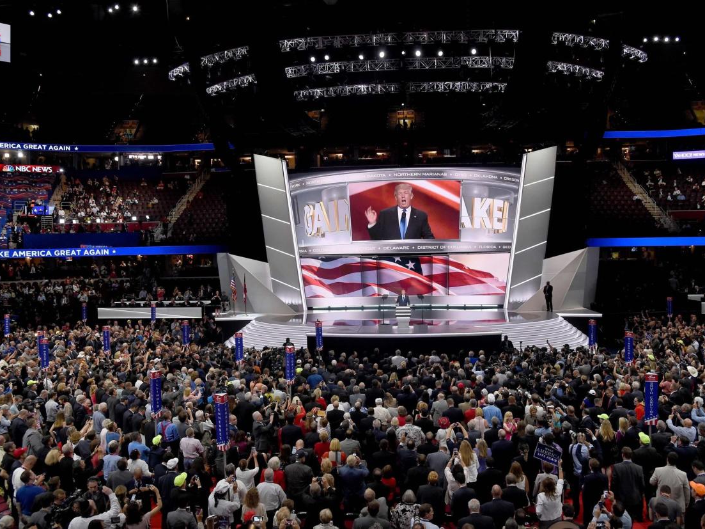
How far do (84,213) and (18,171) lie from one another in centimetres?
557

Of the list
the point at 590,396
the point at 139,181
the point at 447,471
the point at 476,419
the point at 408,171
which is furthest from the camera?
the point at 139,181

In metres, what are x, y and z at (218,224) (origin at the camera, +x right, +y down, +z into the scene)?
(-8.07, -2.40, 36.43)

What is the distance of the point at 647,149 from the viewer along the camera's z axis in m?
39.8

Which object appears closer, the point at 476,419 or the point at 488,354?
the point at 476,419

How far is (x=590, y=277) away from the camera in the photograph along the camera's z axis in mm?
29351

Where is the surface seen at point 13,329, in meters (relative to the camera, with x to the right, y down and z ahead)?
(-14.87, 2.84, 26.70)

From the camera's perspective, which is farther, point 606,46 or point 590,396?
point 606,46

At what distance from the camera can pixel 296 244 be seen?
28.5 metres

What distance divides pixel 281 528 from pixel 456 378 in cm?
758

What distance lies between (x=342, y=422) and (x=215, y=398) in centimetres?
256

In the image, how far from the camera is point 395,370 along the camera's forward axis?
14.9 m

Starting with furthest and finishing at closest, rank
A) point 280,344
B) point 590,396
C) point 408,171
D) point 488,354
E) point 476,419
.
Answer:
1. point 408,171
2. point 280,344
3. point 488,354
4. point 590,396
5. point 476,419

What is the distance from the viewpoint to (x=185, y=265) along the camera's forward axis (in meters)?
38.5

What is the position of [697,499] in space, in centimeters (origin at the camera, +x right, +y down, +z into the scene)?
(438, 299, 751)

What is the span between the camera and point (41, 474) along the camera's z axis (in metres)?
8.13

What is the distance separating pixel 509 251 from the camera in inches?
1119

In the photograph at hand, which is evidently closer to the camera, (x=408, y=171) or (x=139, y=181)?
(x=408, y=171)

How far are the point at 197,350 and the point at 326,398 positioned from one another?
7552 mm

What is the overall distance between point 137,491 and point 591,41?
85.8 feet

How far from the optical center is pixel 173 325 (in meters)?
23.7

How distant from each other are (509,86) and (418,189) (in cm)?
675

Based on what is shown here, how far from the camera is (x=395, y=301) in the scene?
29143 mm
